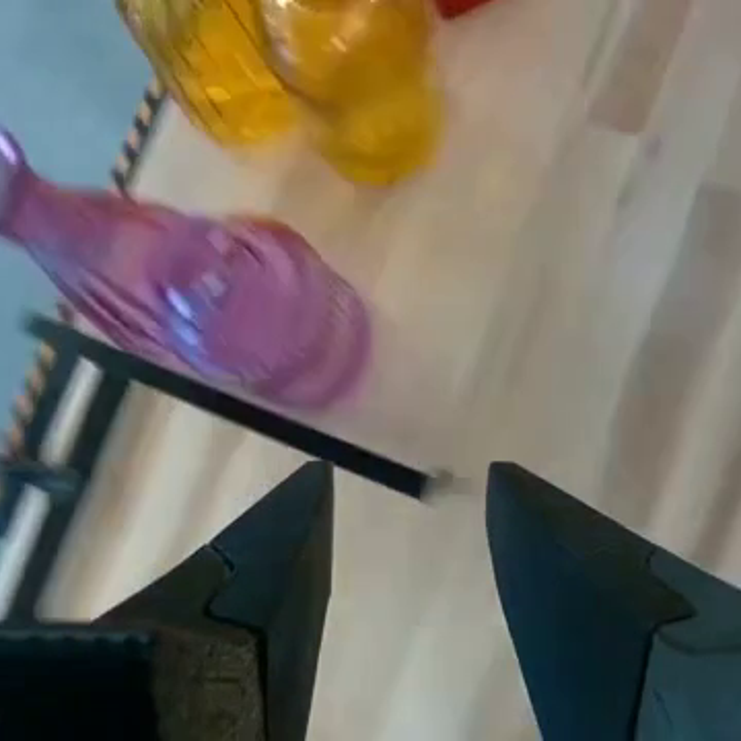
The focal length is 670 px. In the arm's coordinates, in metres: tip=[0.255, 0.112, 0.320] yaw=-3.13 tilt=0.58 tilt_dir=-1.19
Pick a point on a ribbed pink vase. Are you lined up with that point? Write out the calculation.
Ribbed pink vase: at (145, 289)
Where the gripper would land: (497, 498)
Gap right in the image: about -0.123 m
Gap up in the image: about 0.080 m
Image right, in the arm's axes = (cos(yaw), sin(yaw)) = (cos(-3.13), sin(-3.13)) = (-1.000, -0.012)
Image up, in the arm's axes = (-sin(yaw), cos(yaw)) = (0.012, -1.000)
Move = gap right * image right + gap up * image up = -0.123 * (-1.000, -0.012) + 0.080 * (0.012, -1.000) = (0.124, -0.079) m
New position = tip + move = (0.255, 0.112) + (0.124, -0.079) = (0.379, 0.033) m
Length of the move = sqrt(0.124^2 + (-0.079)^2) = 0.147 m
Lined up (within 0.02 m)? 0.147 >= 0.02, so no
